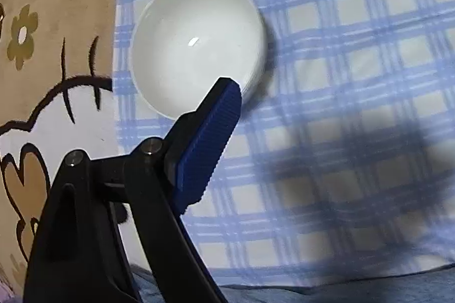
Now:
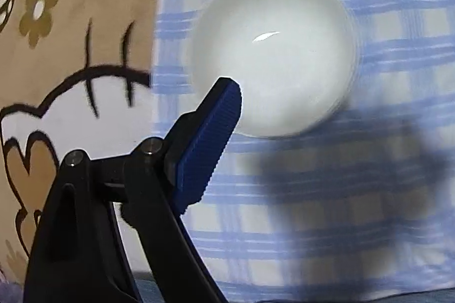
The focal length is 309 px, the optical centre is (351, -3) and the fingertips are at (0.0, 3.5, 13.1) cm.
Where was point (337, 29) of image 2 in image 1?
[251, 23]
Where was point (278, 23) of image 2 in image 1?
[204, 24]
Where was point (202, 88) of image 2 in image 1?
[144, 88]
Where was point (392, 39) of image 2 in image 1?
[308, 29]
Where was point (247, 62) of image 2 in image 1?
[181, 63]
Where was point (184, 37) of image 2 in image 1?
[130, 45]
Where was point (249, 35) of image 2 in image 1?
[181, 38]
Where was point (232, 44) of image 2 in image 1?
[167, 47]
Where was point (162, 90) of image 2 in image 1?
[121, 92]
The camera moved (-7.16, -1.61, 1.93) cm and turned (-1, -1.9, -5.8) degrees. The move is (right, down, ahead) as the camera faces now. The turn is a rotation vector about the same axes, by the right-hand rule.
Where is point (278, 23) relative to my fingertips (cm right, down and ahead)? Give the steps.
Same point in image 1: (204, 24)
Lens distortion: too large to triangulate
Depth ≈ 27.7 cm
Right of the camera ≈ -6.7 cm
Down from the camera ≈ 2.3 cm
From the fingertips = (right, down, depth) − fingertips = (-6.7, 2.3, 27.7) − (0.0, 3.5, 13.1) = (-6.7, -1.2, 14.6) cm
Between the fingers? no
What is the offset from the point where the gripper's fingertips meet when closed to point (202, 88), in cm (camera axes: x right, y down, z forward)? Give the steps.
Same point in image 1: (144, 88)
Lens distortion: too large to triangulate
Depth ≈ 21.0 cm
Right of the camera ≈ -11.5 cm
Down from the camera ≈ 7.0 cm
From the fingertips = (right, down, depth) − fingertips = (-11.5, 7.0, 21.0) − (0.0, 3.5, 13.1) = (-11.5, 3.5, 7.9) cm
Between the fingers? no
